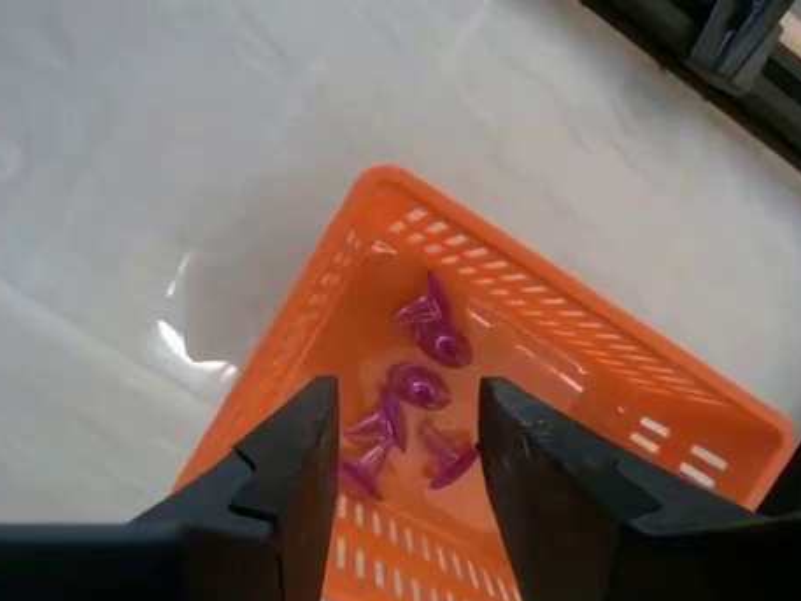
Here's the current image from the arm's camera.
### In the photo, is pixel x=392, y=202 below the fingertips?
No.

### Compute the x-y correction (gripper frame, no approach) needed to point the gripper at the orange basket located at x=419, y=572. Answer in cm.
Right: 0.7 cm; down: 9.3 cm.

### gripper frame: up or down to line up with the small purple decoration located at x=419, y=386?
Down.

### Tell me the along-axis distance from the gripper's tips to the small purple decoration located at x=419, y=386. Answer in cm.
9.1 cm.

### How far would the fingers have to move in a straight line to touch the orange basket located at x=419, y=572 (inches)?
4.2 in.

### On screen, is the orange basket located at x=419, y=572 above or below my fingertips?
Below.

